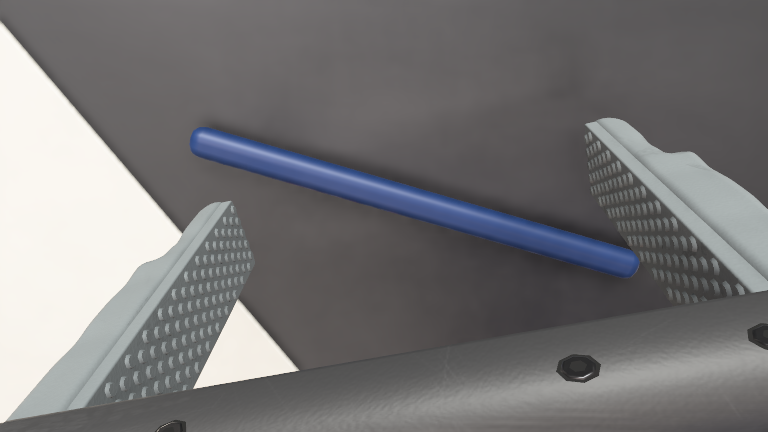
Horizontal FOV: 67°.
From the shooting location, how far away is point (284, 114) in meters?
0.218

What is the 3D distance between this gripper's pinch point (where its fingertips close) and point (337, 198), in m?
0.053

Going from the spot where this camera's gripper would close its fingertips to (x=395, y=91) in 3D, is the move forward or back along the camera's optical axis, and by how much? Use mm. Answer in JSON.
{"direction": "forward", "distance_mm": 27}

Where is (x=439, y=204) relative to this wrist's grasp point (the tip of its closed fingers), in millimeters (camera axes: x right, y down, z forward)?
(13, 1, 35)

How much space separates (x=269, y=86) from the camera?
21.3 centimetres

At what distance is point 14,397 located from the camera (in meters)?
0.280

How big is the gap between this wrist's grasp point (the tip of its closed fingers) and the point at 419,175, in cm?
4.2

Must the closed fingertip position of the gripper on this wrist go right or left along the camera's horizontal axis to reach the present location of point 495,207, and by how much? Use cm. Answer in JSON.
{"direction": "right", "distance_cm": 3.6}

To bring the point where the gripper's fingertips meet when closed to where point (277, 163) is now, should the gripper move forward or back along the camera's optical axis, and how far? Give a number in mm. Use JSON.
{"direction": "forward", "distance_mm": 30}

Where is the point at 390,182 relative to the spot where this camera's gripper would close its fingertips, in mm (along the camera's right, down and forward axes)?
(-6, -7, 35)

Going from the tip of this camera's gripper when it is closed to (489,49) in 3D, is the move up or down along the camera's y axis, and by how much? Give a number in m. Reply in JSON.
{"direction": "up", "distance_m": 0.052}

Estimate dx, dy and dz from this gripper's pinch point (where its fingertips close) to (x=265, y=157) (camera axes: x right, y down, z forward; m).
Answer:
(-0.052, -0.016, 0.030)

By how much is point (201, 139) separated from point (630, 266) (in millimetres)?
170

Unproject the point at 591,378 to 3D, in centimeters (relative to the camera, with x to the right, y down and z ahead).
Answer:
(2.3, 1.8, 6.4)

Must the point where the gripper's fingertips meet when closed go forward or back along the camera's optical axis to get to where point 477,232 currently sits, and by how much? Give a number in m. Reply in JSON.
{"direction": "forward", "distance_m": 0.038}

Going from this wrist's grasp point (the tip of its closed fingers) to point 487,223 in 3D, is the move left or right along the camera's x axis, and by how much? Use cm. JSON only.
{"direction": "right", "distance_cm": 3.1}

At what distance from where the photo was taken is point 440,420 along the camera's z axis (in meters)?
0.064

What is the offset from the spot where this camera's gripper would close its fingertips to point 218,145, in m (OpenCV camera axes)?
(-0.068, -0.020, 0.028)
